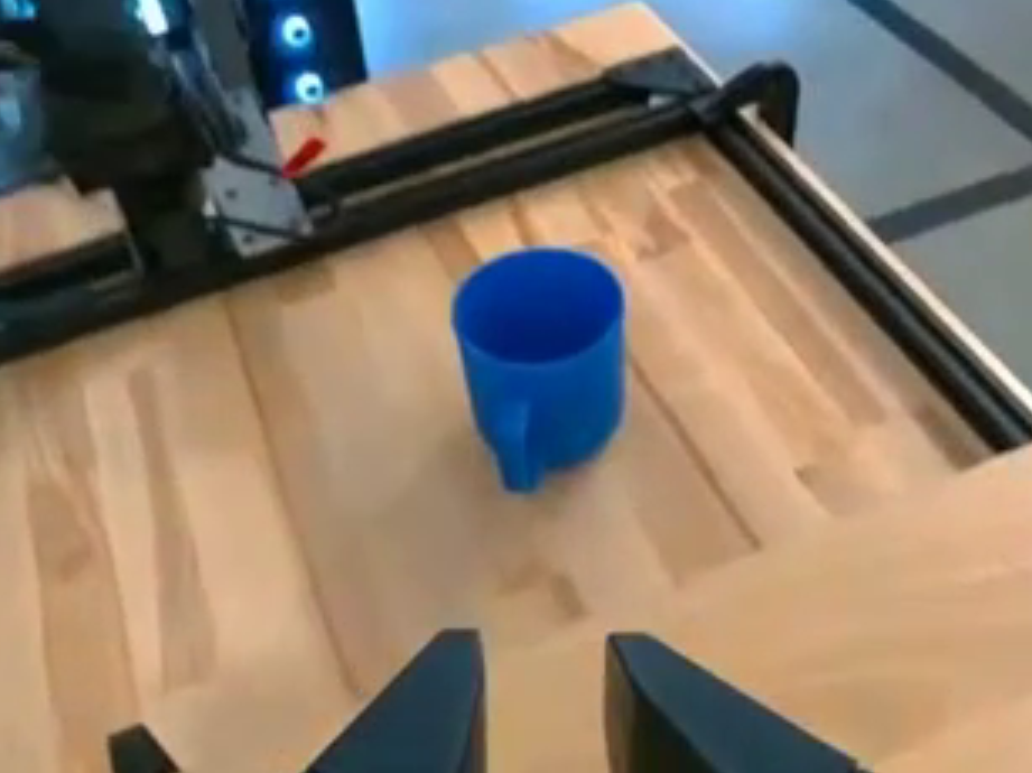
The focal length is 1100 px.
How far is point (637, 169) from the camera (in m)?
0.752
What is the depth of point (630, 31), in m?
0.845
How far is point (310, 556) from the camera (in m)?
0.578
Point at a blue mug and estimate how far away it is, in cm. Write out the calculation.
Pixel: (542, 307)
Opposite edges: (525, 250), (571, 460)
Size in pixels = √((571 − 525)² + (460 − 250)²) = 215 px
True size ≈ 11.0 cm
Distance = focal length × true size ÷ size in pixels = 1100 × 11.0 ÷ 215 = 56.3 cm
